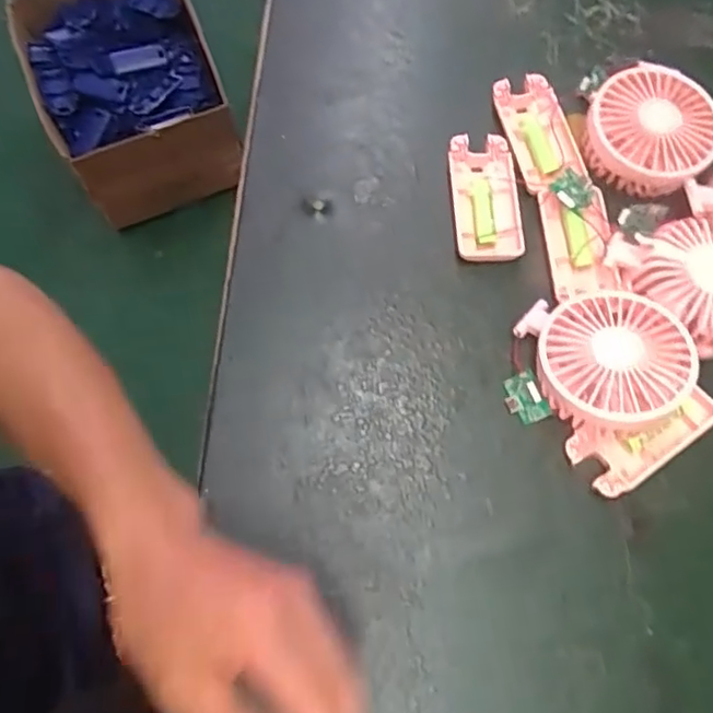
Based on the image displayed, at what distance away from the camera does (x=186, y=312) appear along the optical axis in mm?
1120

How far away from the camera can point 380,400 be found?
436 mm

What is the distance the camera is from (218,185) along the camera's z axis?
116.9cm

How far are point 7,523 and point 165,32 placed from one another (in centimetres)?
89.2

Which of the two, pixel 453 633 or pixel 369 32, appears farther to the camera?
pixel 369 32

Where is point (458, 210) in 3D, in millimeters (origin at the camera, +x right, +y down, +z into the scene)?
(71, -102, 463)

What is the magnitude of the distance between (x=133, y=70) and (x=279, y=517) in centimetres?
92.5

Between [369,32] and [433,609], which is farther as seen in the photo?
[369,32]

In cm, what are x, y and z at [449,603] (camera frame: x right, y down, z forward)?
(5.4, 14.3, 40.2)

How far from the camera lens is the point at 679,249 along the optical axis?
0.42 meters

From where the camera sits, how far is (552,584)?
40.5 centimetres

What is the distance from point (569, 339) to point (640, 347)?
0.04 metres

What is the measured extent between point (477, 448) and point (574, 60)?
32.4cm

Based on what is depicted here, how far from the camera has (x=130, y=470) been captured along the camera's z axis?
371 millimetres

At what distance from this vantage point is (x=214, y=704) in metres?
0.30

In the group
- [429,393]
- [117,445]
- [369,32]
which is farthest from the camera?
[369,32]

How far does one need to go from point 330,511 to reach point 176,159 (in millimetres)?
833

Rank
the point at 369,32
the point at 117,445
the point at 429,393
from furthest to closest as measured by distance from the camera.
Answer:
the point at 369,32 > the point at 429,393 > the point at 117,445

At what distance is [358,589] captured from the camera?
403 millimetres

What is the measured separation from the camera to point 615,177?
474mm

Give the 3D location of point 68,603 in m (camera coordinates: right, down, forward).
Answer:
(-0.218, 0.186, 0.523)

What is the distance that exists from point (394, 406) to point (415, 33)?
0.987 feet
